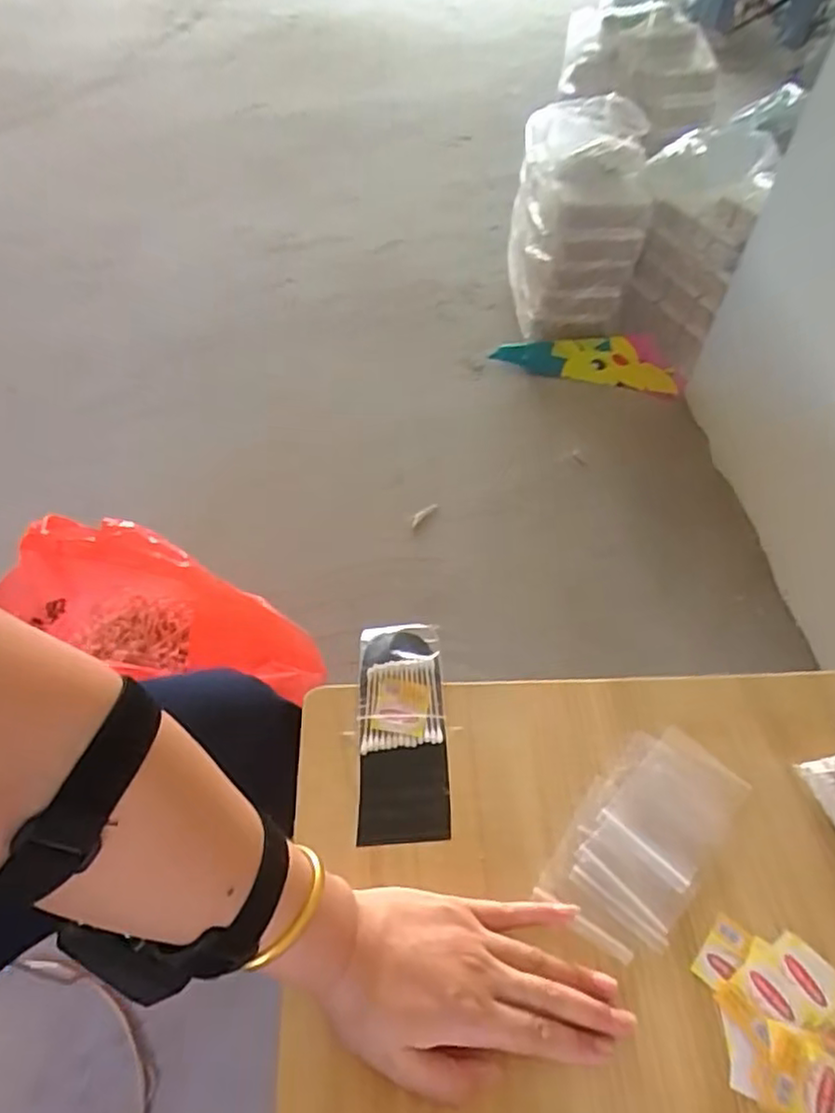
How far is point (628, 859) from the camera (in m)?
0.455
